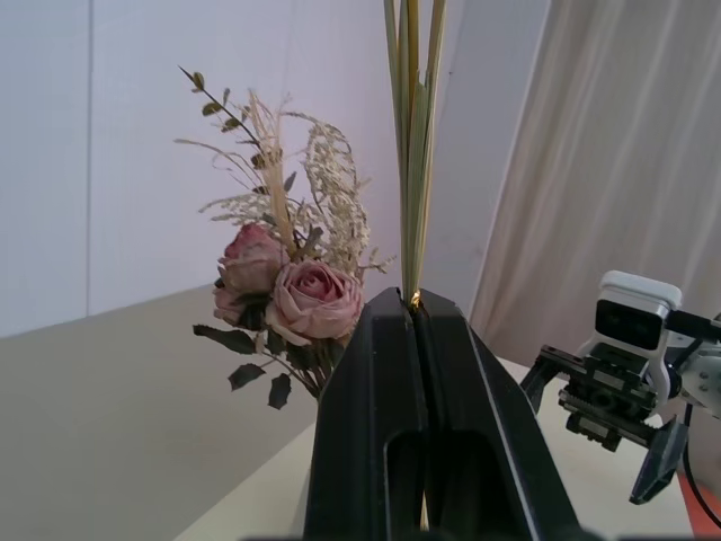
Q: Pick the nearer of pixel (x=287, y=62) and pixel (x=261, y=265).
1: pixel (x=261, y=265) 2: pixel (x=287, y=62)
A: 1: pixel (x=261, y=265)
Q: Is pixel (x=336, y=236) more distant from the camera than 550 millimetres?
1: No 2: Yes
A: 1: No
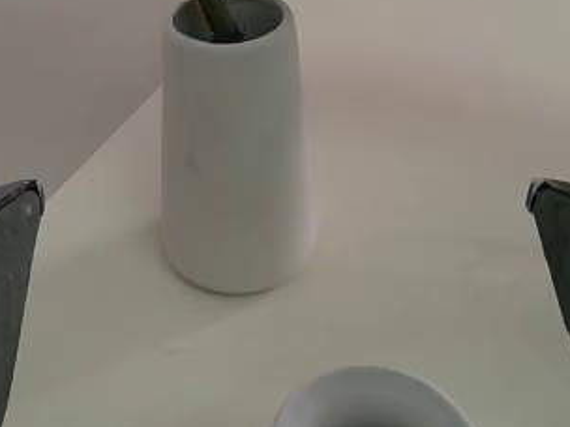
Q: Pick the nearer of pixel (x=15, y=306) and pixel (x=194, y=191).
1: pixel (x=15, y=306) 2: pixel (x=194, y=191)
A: 1: pixel (x=15, y=306)
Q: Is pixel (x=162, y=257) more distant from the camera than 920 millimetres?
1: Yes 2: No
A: 2: No
